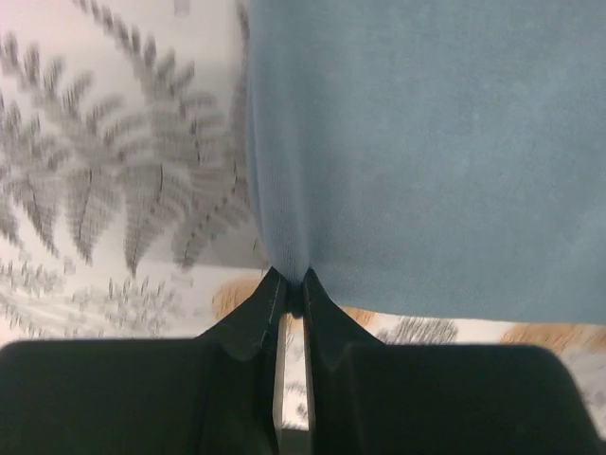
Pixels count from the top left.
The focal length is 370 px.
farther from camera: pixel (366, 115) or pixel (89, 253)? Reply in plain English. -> Of the pair pixel (366, 115) and pixel (89, 253), the one farther out is pixel (89, 253).
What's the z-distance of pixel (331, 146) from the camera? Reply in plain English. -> The camera is separated from pixel (331, 146) by 11.9 centimeters.
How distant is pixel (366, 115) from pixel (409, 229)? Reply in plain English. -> A straight line from pixel (409, 229) to pixel (366, 115) would be 4.6 centimeters long.
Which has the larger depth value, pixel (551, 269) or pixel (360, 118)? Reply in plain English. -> Of the two, pixel (551, 269) and pixel (360, 118), the farther is pixel (551, 269).
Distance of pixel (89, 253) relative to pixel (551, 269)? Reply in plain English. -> Pixel (89, 253) lies at a distance from pixel (551, 269) of about 18.5 centimeters.
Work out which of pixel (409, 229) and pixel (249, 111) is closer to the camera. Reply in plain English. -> Comparing how far pixel (409, 229) and pixel (249, 111) are from the camera, the nearer is pixel (249, 111).
